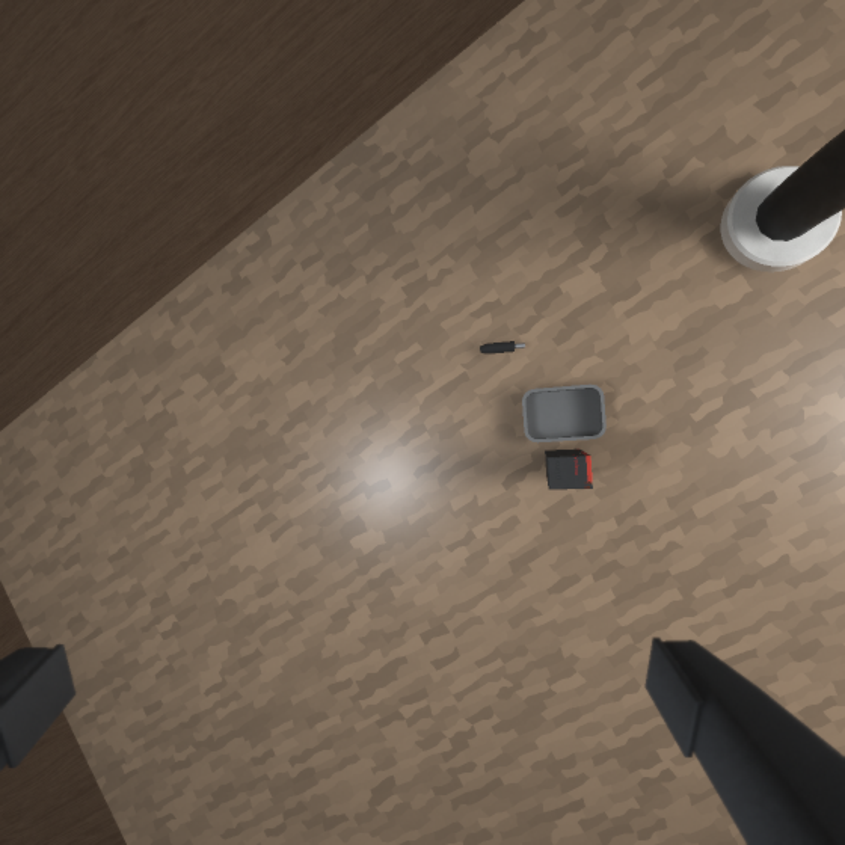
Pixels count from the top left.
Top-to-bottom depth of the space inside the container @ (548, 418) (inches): 0.7 inches
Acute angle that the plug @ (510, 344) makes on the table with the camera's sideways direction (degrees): 3°
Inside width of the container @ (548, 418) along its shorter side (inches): 1.8 inches
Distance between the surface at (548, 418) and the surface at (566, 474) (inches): 4.3 inches
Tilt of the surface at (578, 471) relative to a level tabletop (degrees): 0°
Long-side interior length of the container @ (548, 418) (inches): 2.8 inches
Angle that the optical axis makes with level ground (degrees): 77°
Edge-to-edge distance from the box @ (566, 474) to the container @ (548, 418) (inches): 0.4 inches
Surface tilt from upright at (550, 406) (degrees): 90°
